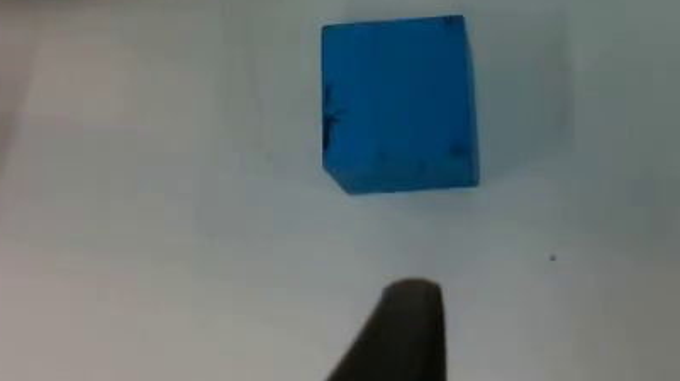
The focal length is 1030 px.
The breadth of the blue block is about 0.05 metres.
